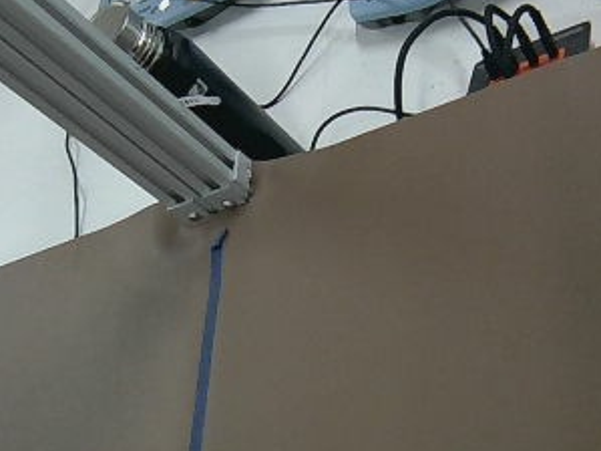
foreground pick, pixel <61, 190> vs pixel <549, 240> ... Pixel <549, 240>.
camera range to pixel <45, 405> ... 27 in.
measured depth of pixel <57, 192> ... 41 in.
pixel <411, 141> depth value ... 24 in.
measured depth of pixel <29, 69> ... 22 in.
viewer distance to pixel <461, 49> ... 31 in.
